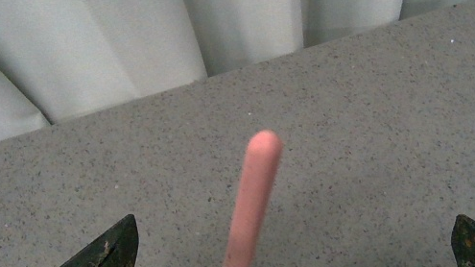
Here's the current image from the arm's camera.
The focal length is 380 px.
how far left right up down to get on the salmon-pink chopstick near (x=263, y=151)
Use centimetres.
0.6 cm left / 2.5 cm up.

